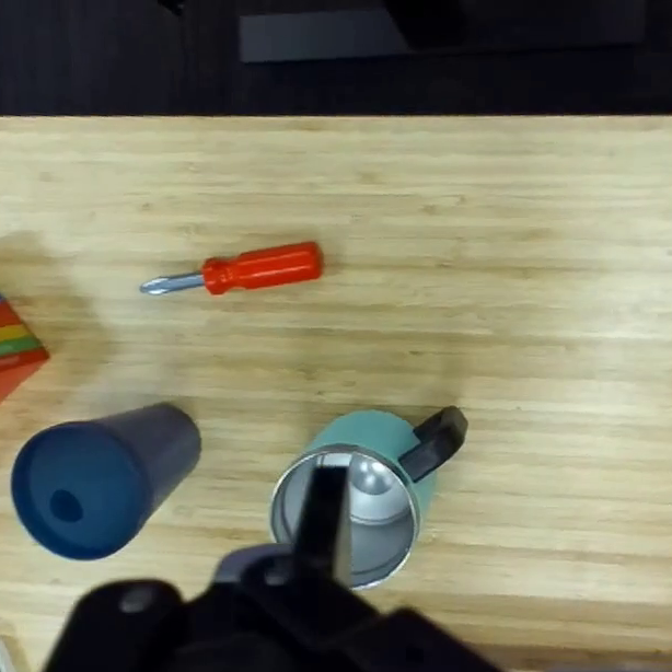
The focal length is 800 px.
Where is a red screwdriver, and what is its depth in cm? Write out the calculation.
Location: (275, 266)
Opposite edges: (140, 289), (321, 258)
Apparent size = sqrt((321 - 140)**2 + (289 - 258)**2) = 184 px
Actual size ~ 13.3 cm
Distance from the camera = focal length * actual size / apparent size = 800 * 13.3 / 184 = 57.8 cm
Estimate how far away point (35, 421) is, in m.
0.615
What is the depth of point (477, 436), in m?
0.566
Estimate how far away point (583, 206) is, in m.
0.526
